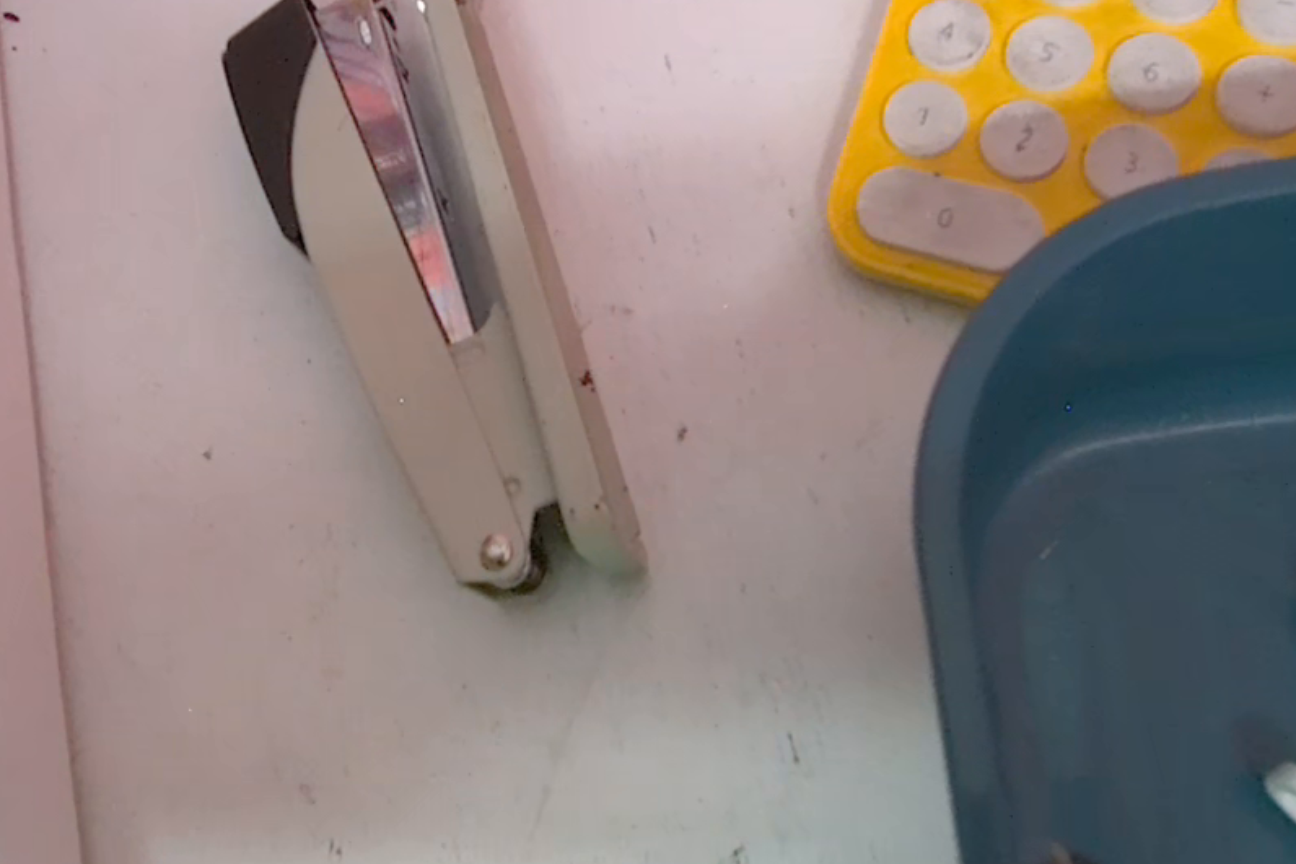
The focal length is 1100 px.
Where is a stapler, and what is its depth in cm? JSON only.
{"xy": [363, 82], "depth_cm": 25.0}
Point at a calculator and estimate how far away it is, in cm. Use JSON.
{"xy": [1124, 28], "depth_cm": 22.5}
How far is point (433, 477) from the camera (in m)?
0.210
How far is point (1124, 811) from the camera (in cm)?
18.1
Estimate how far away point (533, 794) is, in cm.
20.8
